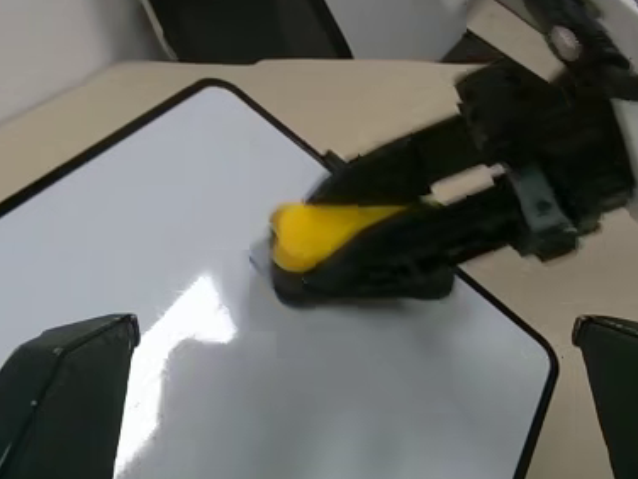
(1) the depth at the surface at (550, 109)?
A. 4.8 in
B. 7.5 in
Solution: B.
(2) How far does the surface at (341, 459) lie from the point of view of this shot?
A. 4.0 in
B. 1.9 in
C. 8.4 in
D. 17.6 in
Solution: C.
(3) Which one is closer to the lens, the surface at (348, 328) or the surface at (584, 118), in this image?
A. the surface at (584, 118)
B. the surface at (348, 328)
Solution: A.
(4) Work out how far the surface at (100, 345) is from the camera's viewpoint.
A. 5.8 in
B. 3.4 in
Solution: B.
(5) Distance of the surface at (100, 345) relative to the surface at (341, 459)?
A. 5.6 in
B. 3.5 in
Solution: A.
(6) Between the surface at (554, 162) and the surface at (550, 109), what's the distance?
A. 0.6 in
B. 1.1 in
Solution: A.
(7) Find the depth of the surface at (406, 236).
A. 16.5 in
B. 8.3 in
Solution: B.
